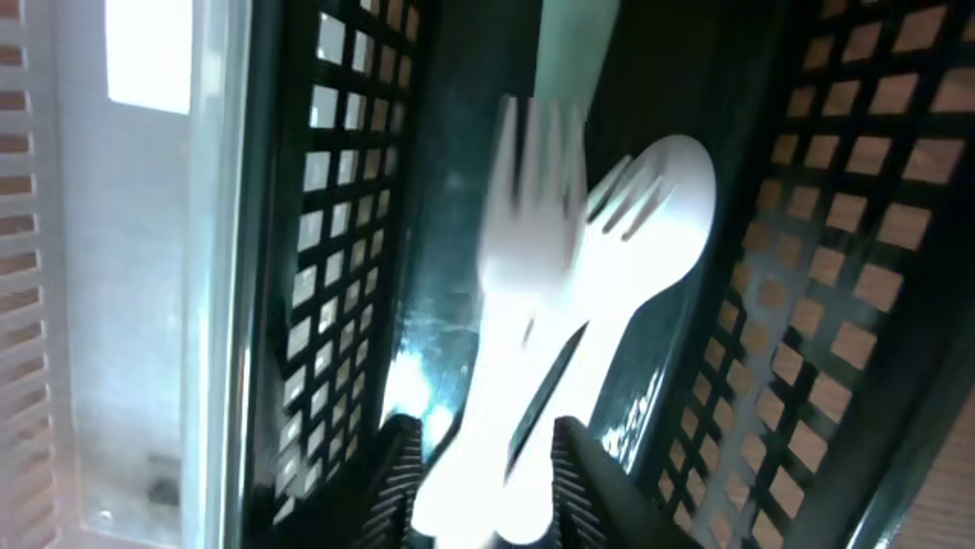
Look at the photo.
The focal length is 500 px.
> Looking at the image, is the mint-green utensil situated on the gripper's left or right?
right
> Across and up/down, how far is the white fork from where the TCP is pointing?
1.2 cm to the right; 3.4 cm up
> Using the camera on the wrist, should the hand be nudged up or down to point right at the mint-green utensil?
up
